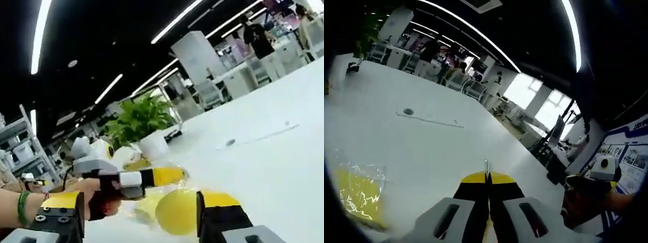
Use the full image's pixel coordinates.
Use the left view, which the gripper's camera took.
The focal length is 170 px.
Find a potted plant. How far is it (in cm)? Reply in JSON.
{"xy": [143, 122], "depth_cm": 84.2}
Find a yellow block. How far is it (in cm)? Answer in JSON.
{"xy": [176, 211], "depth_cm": 22.2}
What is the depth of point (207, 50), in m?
4.968
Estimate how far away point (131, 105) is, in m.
0.859
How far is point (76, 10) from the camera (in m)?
1.991
